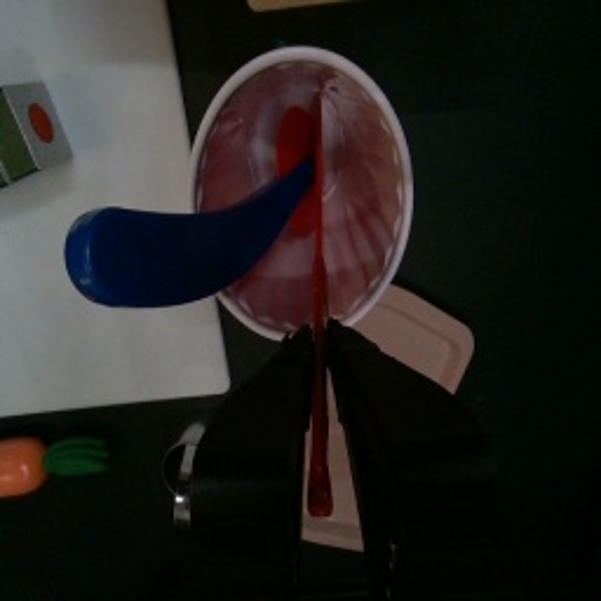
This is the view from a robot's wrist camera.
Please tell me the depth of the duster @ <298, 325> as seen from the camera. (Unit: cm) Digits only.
not in this picture
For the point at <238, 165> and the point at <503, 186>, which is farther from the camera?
point at <503, 186>
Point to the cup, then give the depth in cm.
<362, 179>, 20.5 cm
